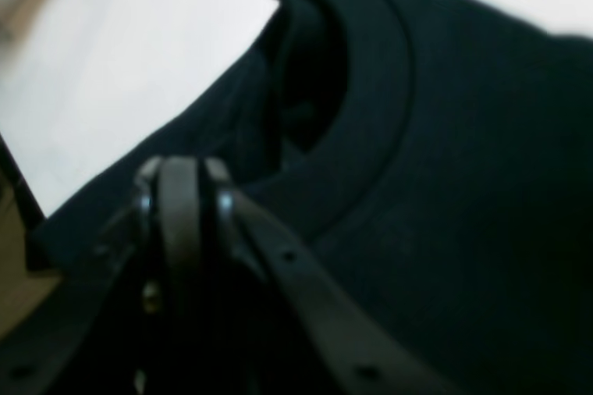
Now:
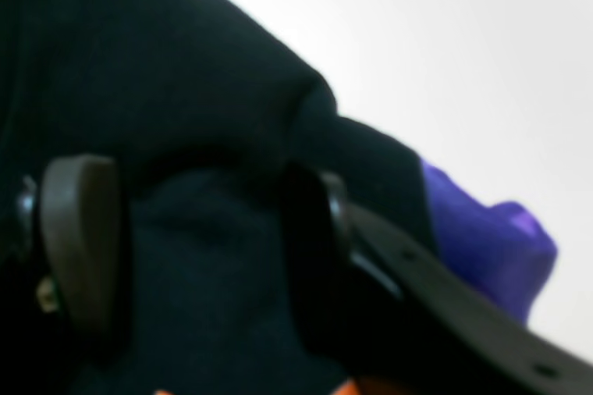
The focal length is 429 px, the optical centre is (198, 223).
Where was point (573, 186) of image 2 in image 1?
out of view
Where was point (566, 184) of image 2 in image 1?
out of view
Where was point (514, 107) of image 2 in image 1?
out of view
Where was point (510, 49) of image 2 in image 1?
out of view
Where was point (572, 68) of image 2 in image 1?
out of view
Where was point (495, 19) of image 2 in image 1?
out of view
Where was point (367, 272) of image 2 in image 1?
on the gripper
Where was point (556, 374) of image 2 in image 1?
on the gripper
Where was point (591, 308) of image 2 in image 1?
out of view
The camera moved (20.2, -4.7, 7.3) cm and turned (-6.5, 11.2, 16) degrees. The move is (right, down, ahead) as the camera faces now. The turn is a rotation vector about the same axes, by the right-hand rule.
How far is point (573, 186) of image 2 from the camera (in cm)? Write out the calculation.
Same point in image 1: out of view, so can't triangulate
Depth by eye ≈ 12.8 cm
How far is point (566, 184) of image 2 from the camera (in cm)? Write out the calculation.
Same point in image 1: out of view, so can't triangulate
Depth by eye ≈ 12.8 cm
